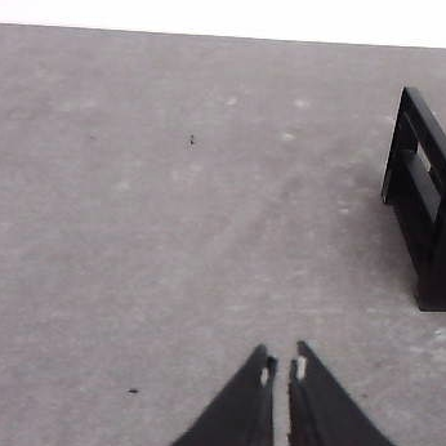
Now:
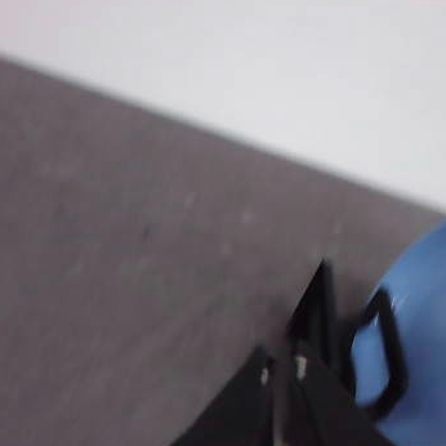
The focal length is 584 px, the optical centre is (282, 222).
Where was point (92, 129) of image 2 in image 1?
[108, 62]
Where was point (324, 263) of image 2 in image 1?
[407, 92]
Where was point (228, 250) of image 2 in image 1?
[290, 135]
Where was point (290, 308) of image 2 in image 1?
[380, 174]
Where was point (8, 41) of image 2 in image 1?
[1, 5]
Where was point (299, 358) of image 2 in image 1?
on the gripper
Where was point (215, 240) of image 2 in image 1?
[272, 129]
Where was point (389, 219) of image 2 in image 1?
out of view
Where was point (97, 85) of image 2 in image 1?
[104, 25]
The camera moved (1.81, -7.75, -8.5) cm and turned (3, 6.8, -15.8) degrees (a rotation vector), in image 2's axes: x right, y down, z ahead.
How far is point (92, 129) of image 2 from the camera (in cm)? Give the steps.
Same point in image 1: (108, 62)
Lens distortion: small
Corrected for the turn = (108, 62) rotated by (-3, -6.8, 15.8) degrees = (82, 37)
Shift in y = 37 - 129 = -92 px
Pixels from centre = 37 - 222 = -185 px
Depth = (focal length × move down - pixels from centre × move ahead) / shift = (584 × (-7.75) - (-185) × (-8.5)) / (-92) = (-4526 - 1572.5) / (-92) = -6098.5 / (-92) = 66.3 cm
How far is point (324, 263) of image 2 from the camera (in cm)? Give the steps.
Same point in image 1: (407, 92)
Lens distortion: small
Corrected for the turn = (407, 92) rotated by (-3, -6.8, 15.8) degrees = (361, 154)
Shift in y = 154 - 263 = -109 px
Pixels from centre = 154 - 222 = -68 px
Depth = (focal length × move down - pixels from centre × move ahead) / shift = (584 × (-7.75) - (-68) × (-8.5)) / (-109) = (-4526 - 578) / (-109) = -5104 / (-109) = 46.8 cm
